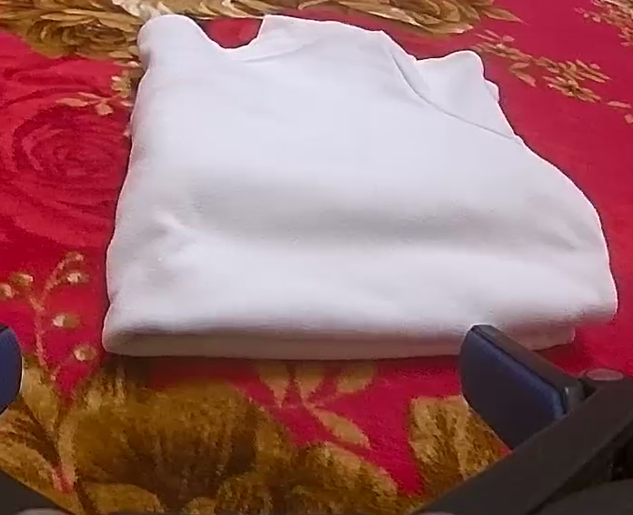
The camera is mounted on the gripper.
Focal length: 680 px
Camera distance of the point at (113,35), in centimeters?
51.5
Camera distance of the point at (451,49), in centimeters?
59.5
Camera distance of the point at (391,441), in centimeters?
28.4
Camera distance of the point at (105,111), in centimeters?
42.8
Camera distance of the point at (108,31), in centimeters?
51.7
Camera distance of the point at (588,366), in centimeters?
33.3
